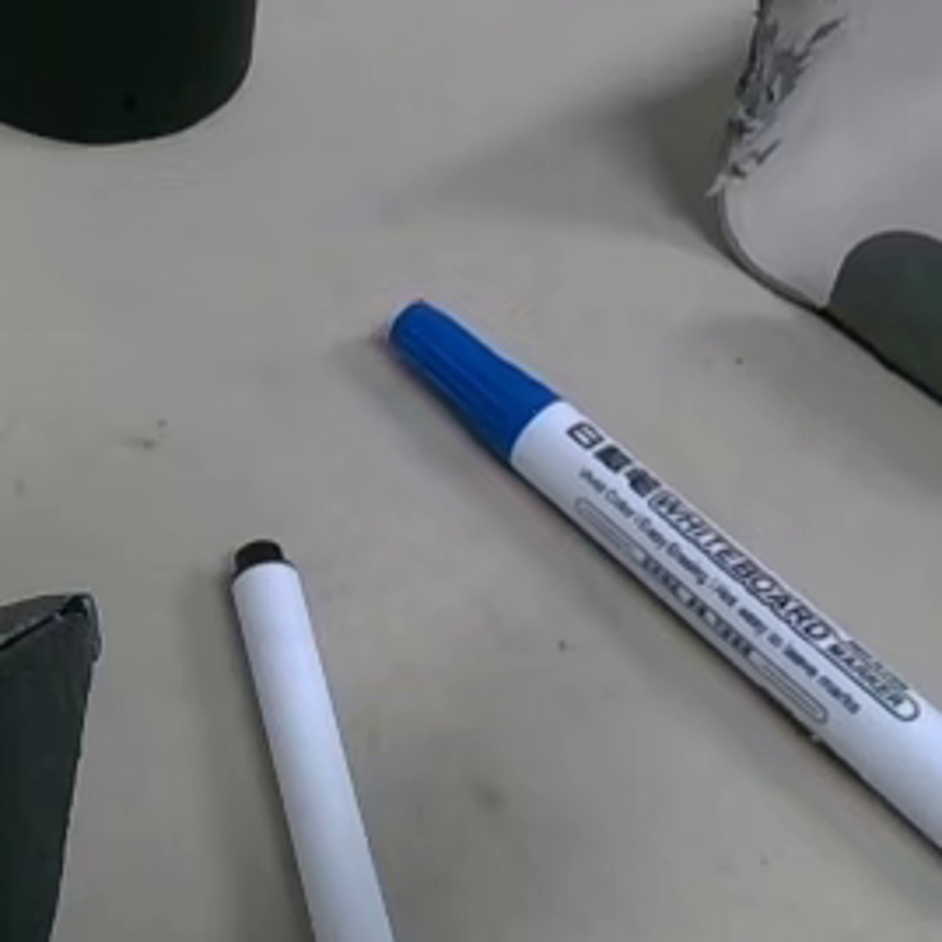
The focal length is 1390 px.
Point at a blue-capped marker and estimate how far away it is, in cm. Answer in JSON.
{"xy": [723, 607], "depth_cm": 17.3}
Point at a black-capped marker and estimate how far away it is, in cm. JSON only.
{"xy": [323, 824], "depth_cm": 14.8}
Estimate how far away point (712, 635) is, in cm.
17.5
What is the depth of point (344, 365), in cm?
20.1
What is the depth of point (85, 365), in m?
0.194
